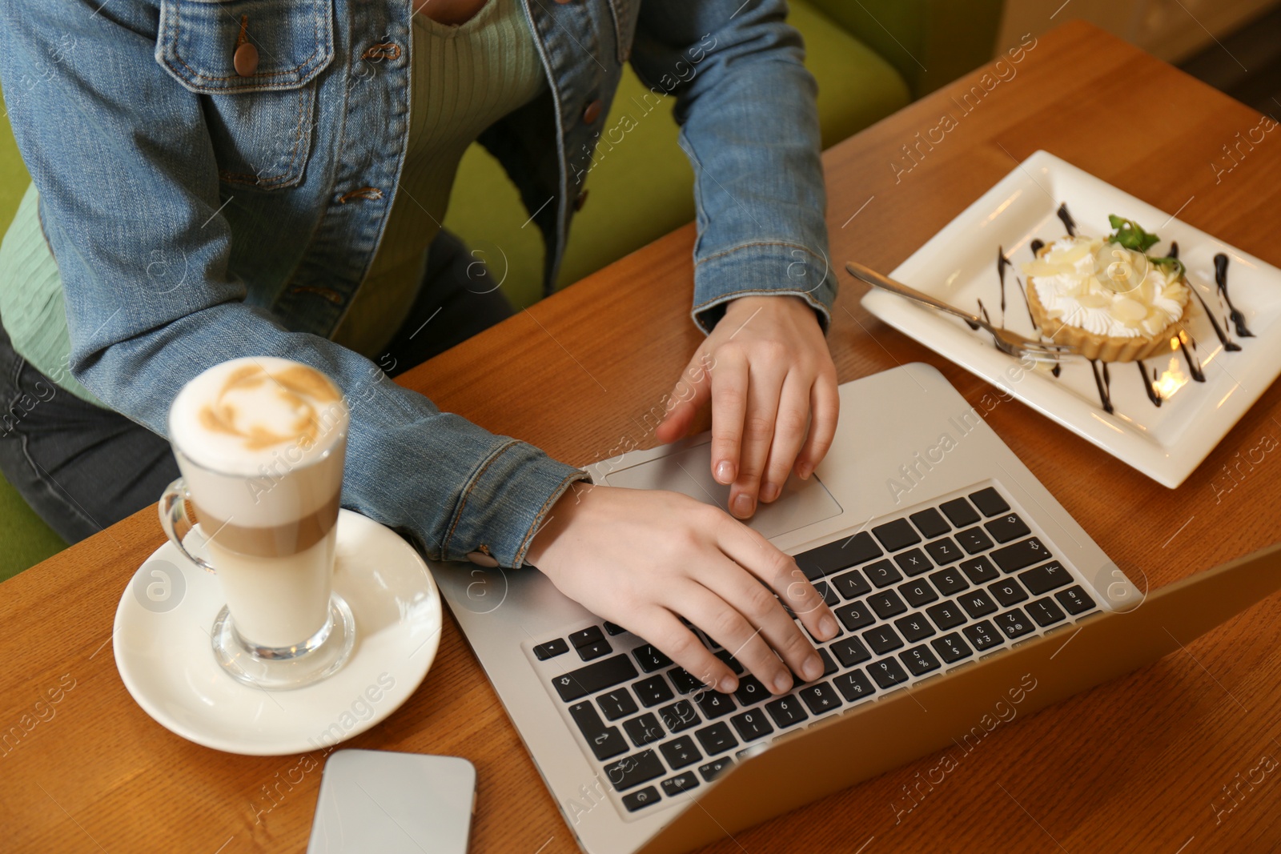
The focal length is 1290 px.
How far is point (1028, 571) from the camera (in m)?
0.667
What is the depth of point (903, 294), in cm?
78.8
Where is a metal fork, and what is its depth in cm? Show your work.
Location: (997, 333)
Edges: (845, 264), (1076, 354)
Size in the image = sqrt((1076 - 845)**2 + (354 - 264)**2) = 248 px
True size ~ 15.1 cm
Distance from the camera = focal length * true size / size in the image = 1290 * 15.1 / 248 = 78.5 cm
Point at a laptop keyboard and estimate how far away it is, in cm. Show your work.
Location: (877, 644)
Edges: (582, 740), (1050, 552)
Size in the image = sqrt((1050 - 582)**2 + (740 - 552)**2) = 504 px
True size ~ 24.7 cm
Distance from the camera = focal length * true size / size in the image = 1290 * 24.7 / 504 = 63.2 cm
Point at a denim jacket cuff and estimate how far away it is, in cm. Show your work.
Location: (762, 279)
Edges: (695, 283), (834, 275)
Size in the image = sqrt((834 - 695)**2 + (283 - 275)**2) = 139 px
True size ~ 8.4 cm
Distance from the camera = focal length * true size / size in the image = 1290 * 8.4 / 139 = 78.0 cm
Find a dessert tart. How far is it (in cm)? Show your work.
Location: (1108, 294)
Edges: (1024, 273), (1190, 309)
Size in the image = sqrt((1190 - 1024)**2 + (309 - 273)**2) = 170 px
True size ~ 10.5 cm
Distance from the camera = focal length * true size / size in the image = 1290 * 10.5 / 170 = 79.7 cm
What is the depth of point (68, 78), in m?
0.636
